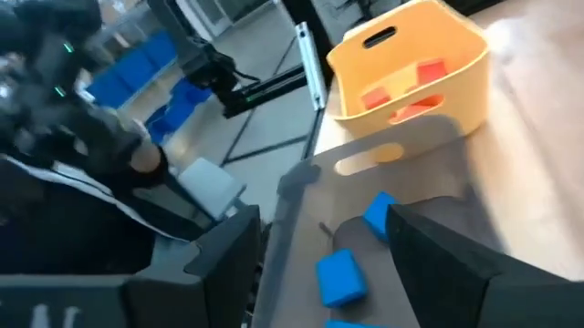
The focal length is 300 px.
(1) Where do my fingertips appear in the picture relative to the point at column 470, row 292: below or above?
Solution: above
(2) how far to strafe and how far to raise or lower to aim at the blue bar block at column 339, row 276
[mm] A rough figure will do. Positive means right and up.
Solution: [25, -102]
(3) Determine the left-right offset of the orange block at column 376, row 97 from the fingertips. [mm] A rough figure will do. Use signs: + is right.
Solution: 89
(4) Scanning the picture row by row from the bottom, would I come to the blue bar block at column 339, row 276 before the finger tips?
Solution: yes
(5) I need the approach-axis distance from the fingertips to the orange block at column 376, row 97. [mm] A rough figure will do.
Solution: 262
